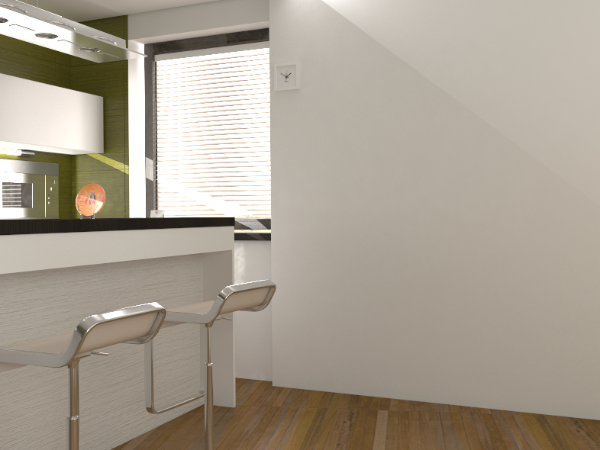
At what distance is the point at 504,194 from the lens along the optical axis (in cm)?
392

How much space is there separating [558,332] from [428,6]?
2.06 metres

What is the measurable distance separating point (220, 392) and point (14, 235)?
1.91 metres

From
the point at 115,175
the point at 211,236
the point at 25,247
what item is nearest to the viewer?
the point at 25,247

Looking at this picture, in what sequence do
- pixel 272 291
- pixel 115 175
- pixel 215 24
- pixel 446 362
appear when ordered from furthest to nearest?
pixel 115 175 → pixel 215 24 → pixel 446 362 → pixel 272 291

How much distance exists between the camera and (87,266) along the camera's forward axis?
10.5ft

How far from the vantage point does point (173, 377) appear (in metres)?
3.84

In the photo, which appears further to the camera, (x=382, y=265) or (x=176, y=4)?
(x=176, y=4)

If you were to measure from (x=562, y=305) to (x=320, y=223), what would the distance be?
1.53 meters

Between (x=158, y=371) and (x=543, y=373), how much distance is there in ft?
7.06

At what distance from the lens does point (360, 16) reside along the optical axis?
4245mm

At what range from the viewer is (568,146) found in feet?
12.4

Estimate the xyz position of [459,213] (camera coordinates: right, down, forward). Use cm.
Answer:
(95, -7, 402)

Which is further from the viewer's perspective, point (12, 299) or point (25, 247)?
point (12, 299)

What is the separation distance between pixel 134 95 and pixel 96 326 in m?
3.52

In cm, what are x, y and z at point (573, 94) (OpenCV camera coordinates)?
(152, -73, 375)

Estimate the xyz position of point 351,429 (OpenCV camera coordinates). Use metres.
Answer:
(0.27, 1.09, 3.61)

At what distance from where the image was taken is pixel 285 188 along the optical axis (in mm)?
4477

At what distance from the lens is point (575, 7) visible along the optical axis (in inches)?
147

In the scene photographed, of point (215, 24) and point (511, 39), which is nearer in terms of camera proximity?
point (511, 39)

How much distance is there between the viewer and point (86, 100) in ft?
16.5

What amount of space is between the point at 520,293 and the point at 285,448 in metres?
1.61

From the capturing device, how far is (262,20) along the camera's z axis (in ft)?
15.2
